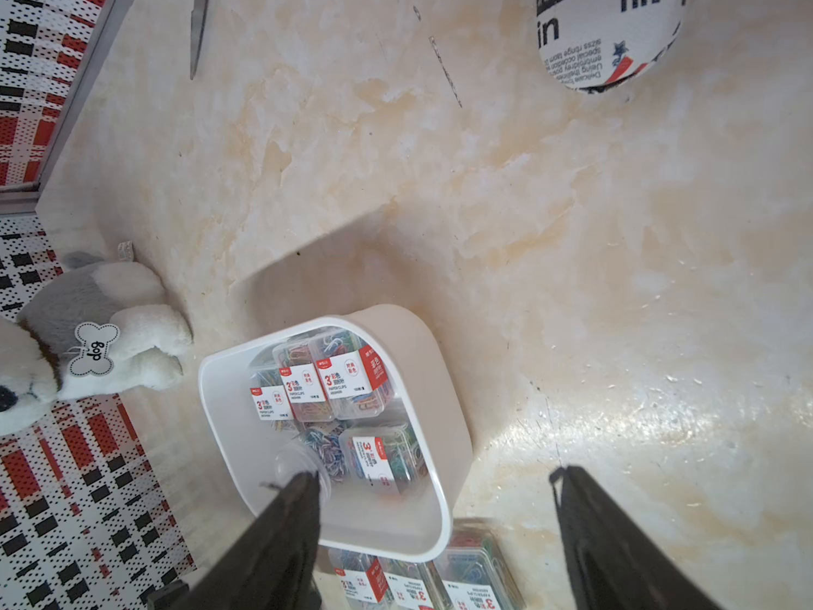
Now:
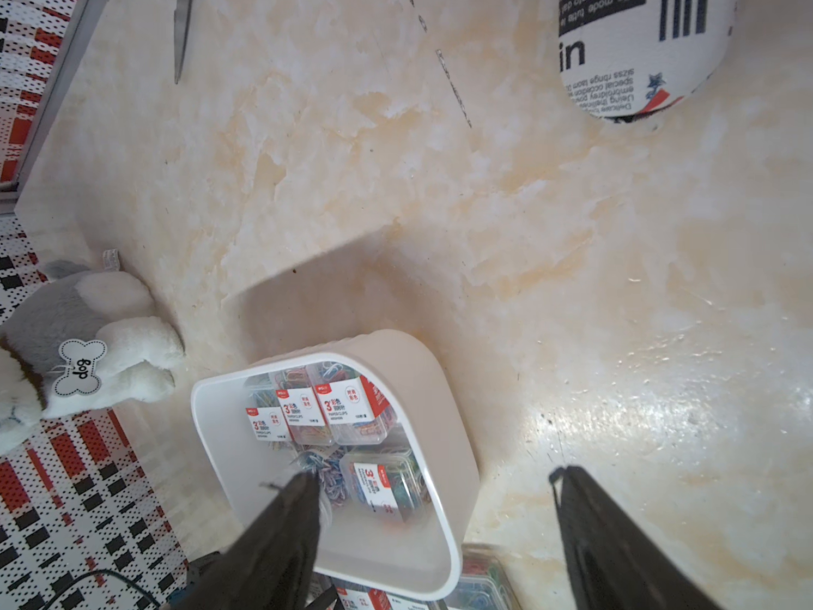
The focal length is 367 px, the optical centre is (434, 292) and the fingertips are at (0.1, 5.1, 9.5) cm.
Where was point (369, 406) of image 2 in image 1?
[367, 380]
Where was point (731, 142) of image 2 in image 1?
[695, 110]
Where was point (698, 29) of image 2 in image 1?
out of view
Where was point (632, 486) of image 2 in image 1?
[617, 449]
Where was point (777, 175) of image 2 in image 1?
[737, 138]
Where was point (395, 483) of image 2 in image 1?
[392, 455]
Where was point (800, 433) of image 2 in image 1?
[771, 385]
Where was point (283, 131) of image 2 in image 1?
[289, 119]
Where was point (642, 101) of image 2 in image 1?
[609, 69]
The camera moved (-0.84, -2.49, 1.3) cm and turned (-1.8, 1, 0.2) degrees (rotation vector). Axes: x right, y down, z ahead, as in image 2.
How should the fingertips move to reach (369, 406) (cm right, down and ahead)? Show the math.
Same point in image 1: (367, 380)
Lens distortion: small
With the camera's turn undone = (367, 380) rotated by (1.8, -1, -0.2) degrees = (361, 368)
Disparity in y = 368 - 406 = -38 px
Pixels from centre = 368 - 292 = 76 px
Depth = (focal length * move down - pixels from centre * move ahead) / disparity = (367 * (-2.49) - 76 * 1.3) / (-38) = (-913.83 - 98.8) / (-38) = -1012.63 / (-38) = 26.6 cm
Right of the camera ~ -4.7 cm
Down from the camera ~ 7.7 cm
Offset = (right, down, depth) - fingertips = (-4.7, 7.7, 26.6) - (0.1, 5.1, 9.5) = (-4.8, 2.6, 17.1) cm
If I closed now, would that point be between the fingertips? no
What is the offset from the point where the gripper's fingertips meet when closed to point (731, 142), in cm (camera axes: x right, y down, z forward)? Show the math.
Same point in image 1: (695, 110)
Lens distortion: small
With the camera's turn undone = (695, 110) rotated by (1.8, -1, -0.2) degrees = (689, 97)
Disparity in y = 97 - 142 = -45 px
Pixels from centre = 97 - 292 = -195 px
Depth = (focal length * move down - pixels from centre * move ahead) / disparity = (367 * (-2.49) - (-195) * 1.3) / (-45) = (-913.83 - (-253.5)) / (-45) = -660.33 / (-45) = 14.7 cm
Right of the camera ~ 11.9 cm
Down from the camera ~ -5.6 cm
Offset = (right, down, depth) - fingertips = (11.9, -5.6, 14.7) - (0.1, 5.1, 9.5) = (11.8, -10.7, 5.2) cm
If I closed now, would that point be between the fingertips? no
